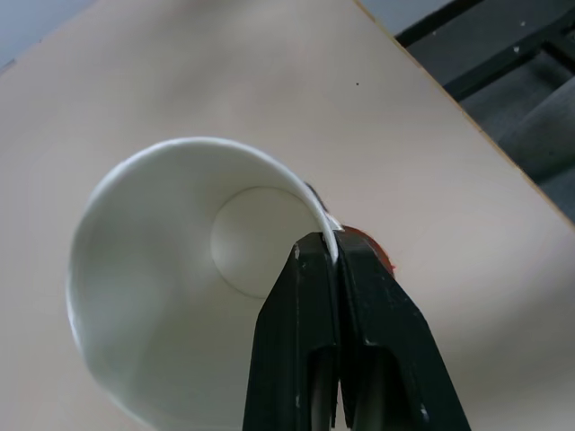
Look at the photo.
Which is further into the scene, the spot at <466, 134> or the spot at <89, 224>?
the spot at <466, 134>
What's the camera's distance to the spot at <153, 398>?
about 3.4 inches
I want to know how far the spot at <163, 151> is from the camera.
about 3.2 inches
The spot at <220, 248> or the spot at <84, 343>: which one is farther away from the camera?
the spot at <220, 248>
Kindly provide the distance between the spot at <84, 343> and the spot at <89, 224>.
about 1.1 inches
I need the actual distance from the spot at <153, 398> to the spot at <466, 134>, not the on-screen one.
about 11.7 inches
